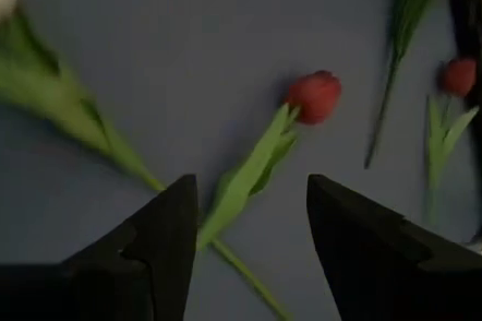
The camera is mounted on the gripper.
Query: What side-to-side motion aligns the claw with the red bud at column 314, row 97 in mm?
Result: right: 51
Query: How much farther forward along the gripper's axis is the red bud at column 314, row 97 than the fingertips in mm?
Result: 132
